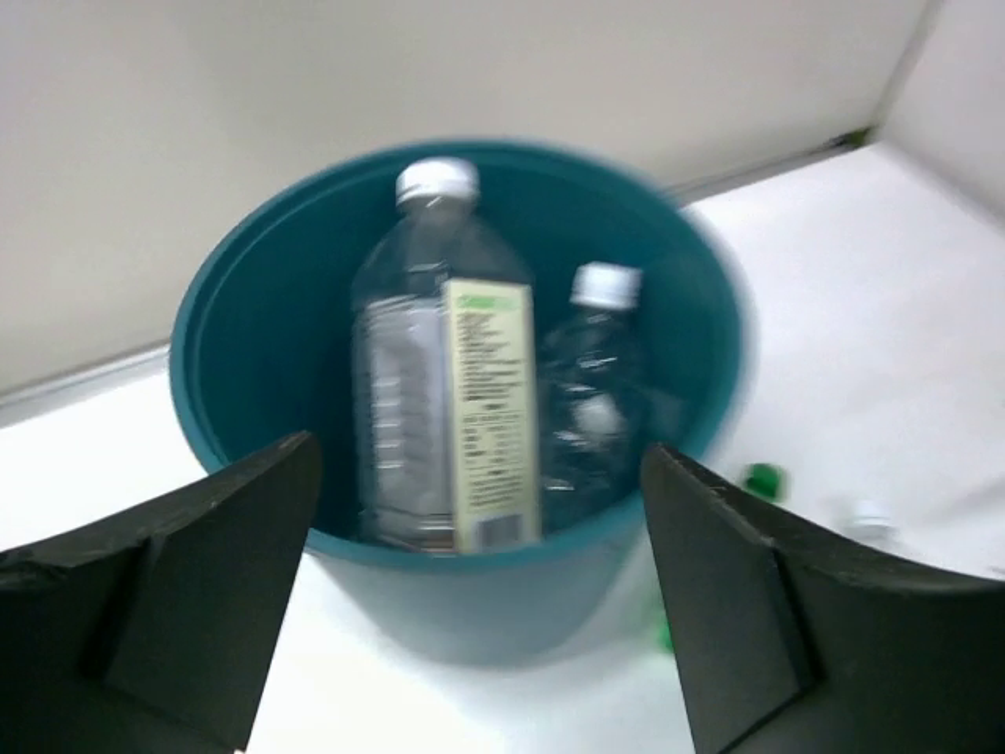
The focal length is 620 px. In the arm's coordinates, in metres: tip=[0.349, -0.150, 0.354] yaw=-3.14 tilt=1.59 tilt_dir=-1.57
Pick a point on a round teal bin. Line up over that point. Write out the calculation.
Round teal bin: at (259, 341)
Going straight down, the gripper lands at: (484, 572)
Offset right in the image ≈ -0.119 m
Offset up in the image ≈ 0.133 m
Image right, in the arm's axes = (cos(yaw), sin(yaw)) = (cos(-3.14), sin(-3.14)) = (-1.000, -0.002)
Image up, in the arm's axes = (-sin(yaw), cos(yaw)) = (0.002, -1.000)
Move = offset right · image right + offset up · image up = -0.119 · (-1.000, -0.002) + 0.133 · (0.002, -1.000) = (0.119, -0.133) m
Target = tip + move = (0.349, -0.150) + (0.119, -0.133) = (0.468, -0.283) m
Distance to move = √(0.119² + (-0.133)²) = 0.178 m
Lined up already (within 0.02 m)? 0.178 ≥ 0.02, so no
